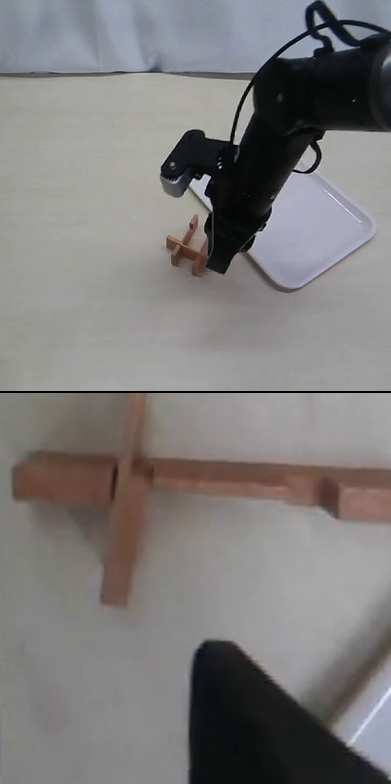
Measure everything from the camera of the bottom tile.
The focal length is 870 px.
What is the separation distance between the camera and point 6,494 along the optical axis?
0.174 meters

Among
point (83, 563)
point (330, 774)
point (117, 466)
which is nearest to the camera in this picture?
point (330, 774)

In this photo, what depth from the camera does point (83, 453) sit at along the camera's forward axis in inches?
6.82

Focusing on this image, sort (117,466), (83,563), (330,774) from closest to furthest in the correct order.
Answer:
(330,774)
(117,466)
(83,563)

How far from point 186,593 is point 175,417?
0.119ft

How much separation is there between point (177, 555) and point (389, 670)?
1.85 inches

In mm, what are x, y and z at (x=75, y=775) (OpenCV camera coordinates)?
(-26, 40, 190)

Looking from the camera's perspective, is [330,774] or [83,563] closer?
[330,774]

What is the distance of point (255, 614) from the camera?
0.603 ft

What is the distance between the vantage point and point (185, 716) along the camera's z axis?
188 millimetres

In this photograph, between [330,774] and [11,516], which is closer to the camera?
[330,774]

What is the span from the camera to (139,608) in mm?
182

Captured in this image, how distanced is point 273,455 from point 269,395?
0.012m

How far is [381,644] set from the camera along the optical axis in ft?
0.614

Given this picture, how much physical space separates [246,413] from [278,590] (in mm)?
37

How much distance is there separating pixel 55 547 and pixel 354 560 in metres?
0.060

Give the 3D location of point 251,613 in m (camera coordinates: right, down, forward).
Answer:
(0.011, 0.005, 0.184)

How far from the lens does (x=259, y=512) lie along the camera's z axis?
0.586 feet

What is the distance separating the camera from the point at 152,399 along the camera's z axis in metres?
0.171

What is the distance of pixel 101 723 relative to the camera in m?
0.188

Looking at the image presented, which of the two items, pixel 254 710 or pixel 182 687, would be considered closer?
pixel 254 710

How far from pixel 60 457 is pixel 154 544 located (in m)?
0.028

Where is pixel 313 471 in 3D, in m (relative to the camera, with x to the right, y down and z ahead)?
(0.022, -0.022, 0.170)
